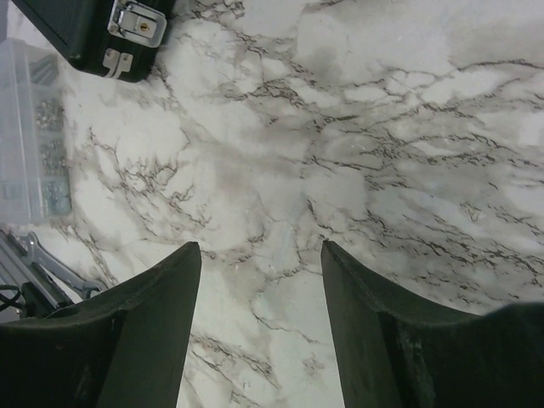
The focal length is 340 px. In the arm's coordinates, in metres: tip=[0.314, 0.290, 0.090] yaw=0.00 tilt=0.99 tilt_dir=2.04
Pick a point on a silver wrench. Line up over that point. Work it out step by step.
Silver wrench: pixel (36, 254)
Where the gripper would land: (331, 233)
Gap right in the image ~ -0.437 m
Gap up in the image ~ -0.053 m
Image right, in the arm's axes = (cos(yaw), sin(yaw)) = (cos(0.00), sin(0.00)) = (1.000, 0.000)
Image up, in the arm's axes = (-sin(yaw), cos(yaw)) = (0.000, 1.000)
Move = gap right * image right + gap up * image up = -0.437 * (1.000, 0.000) + (-0.053) * (0.000, 1.000) = (-0.437, -0.053) m
New position = tip + move = (0.314, 0.290) + (-0.437, -0.053) = (-0.123, 0.237) m
Distance to move = sqrt((-0.437)**2 + (-0.053)**2) = 0.440 m
Lined up to begin with (within 0.02 m)? 0.440 >= 0.02, so no
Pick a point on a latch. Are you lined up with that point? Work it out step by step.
Latch: pixel (134, 21)
Where the gripper would land: (331, 233)
Gap right in the image ~ -0.136 m
Gap up in the image ~ 0.154 m
Image right, in the arm's axes = (cos(yaw), sin(yaw)) = (cos(0.00), sin(0.00)) = (1.000, 0.000)
Image up, in the arm's axes = (-sin(yaw), cos(yaw)) = (0.000, 1.000)
Move = gap right * image right + gap up * image up = -0.136 * (1.000, 0.000) + 0.154 * (0.000, 1.000) = (-0.136, 0.154) m
New position = tip + move = (0.314, 0.290) + (-0.136, 0.154) = (0.178, 0.444) m
Distance to move = sqrt((-0.136)**2 + 0.154**2) = 0.205 m
Lined up (within 0.02 m)? 0.205 >= 0.02, so no
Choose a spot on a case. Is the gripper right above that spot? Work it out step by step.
Case: pixel (110, 38)
Where the gripper would land: (331, 233)
Gap right in the image ~ -0.153 m
Gap up in the image ~ 0.143 m
Image right, in the arm's axes = (cos(yaw), sin(yaw)) = (cos(0.00), sin(0.00)) = (1.000, 0.000)
Image up, in the arm's axes = (-sin(yaw), cos(yaw)) = (0.000, 1.000)
Move = gap right * image right + gap up * image up = -0.153 * (1.000, 0.000) + 0.143 * (0.000, 1.000) = (-0.153, 0.143) m
New position = tip + move = (0.314, 0.290) + (-0.153, 0.143) = (0.161, 0.433) m
Distance to move = sqrt((-0.153)**2 + 0.143**2) = 0.209 m
Lined up (within 0.02 m)? 0.209 >= 0.02, so no
